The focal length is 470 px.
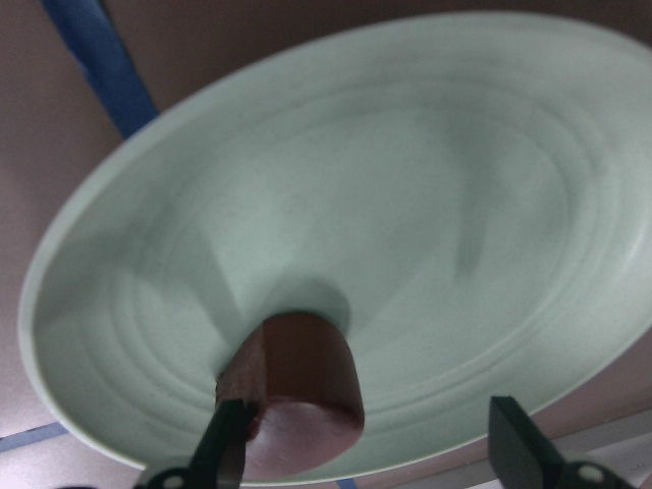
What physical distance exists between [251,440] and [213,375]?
40mm

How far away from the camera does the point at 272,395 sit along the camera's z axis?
127 mm

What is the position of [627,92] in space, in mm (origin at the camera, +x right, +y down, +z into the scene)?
(65, -33, 103)

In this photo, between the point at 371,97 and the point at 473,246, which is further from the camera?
the point at 473,246

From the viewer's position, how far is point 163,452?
0.170 meters

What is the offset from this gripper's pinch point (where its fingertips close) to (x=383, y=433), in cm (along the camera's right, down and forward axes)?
(1.2, 2.8, 5.4)

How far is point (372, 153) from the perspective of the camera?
0.394 ft

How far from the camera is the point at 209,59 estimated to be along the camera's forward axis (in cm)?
9.9

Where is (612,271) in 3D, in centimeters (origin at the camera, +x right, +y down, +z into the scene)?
(9.8, 1.0, 16.4)

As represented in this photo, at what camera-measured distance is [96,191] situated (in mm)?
83

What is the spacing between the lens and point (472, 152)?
12.6 centimetres

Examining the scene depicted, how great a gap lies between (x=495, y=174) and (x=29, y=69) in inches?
4.52

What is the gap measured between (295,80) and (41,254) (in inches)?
2.37

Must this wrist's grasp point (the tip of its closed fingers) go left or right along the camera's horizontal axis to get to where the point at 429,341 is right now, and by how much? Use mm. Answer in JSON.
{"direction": "right", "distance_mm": 27}

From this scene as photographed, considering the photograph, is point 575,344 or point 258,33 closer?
point 258,33

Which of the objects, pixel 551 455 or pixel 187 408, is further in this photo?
pixel 187 408

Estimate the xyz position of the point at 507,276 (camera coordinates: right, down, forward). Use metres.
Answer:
(0.063, 0.012, 0.168)

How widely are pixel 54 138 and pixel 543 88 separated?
0.112m

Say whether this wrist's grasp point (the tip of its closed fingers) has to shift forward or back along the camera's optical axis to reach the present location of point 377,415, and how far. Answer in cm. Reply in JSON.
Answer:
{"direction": "forward", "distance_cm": 5.2}

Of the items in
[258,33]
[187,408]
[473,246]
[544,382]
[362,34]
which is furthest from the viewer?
[544,382]

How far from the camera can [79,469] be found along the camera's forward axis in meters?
0.211

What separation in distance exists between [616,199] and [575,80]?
2.15 inches

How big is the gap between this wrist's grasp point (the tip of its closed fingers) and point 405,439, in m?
0.066

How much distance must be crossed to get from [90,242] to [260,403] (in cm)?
6.1

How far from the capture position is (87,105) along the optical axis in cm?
9.9

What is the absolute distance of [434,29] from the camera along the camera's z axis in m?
0.081

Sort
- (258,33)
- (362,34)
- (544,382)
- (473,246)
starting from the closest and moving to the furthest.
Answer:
1. (362,34)
2. (258,33)
3. (473,246)
4. (544,382)
